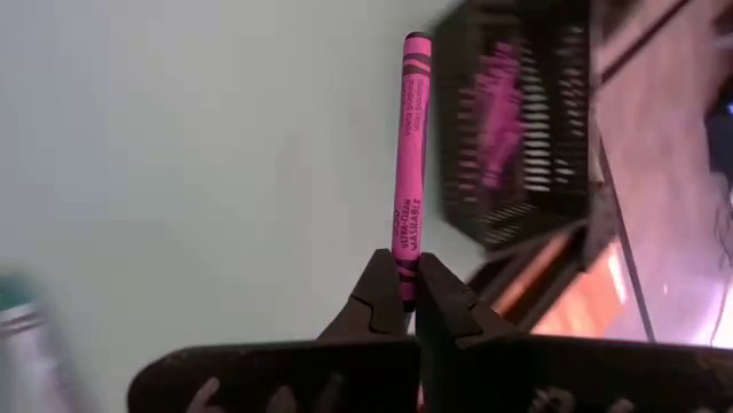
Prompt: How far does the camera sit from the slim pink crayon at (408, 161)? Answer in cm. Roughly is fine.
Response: About 11cm.

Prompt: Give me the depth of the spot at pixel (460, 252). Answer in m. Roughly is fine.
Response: About 0.29m.

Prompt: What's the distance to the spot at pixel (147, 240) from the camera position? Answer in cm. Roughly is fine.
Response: About 18cm.

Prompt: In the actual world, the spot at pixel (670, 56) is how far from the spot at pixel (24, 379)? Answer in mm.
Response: About 2347mm.

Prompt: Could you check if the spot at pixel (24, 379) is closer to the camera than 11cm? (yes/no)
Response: No.

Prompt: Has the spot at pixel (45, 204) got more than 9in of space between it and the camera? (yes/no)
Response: No.

